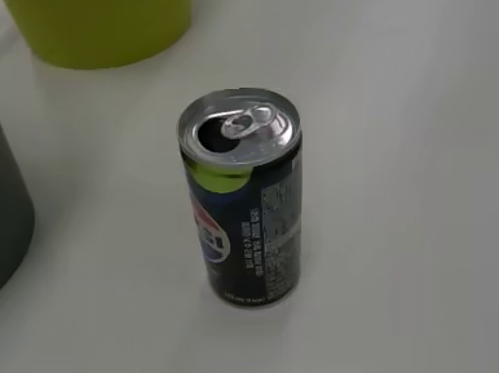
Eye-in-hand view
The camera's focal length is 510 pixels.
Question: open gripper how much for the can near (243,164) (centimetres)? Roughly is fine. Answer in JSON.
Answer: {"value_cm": 5}

